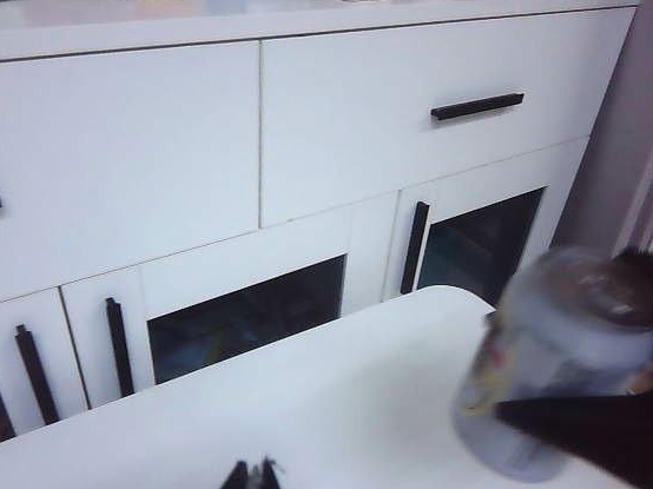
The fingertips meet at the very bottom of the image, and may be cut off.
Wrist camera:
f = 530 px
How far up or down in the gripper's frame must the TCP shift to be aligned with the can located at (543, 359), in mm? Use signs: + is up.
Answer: -66
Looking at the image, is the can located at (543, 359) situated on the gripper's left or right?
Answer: right
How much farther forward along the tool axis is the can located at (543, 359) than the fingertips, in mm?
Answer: 117
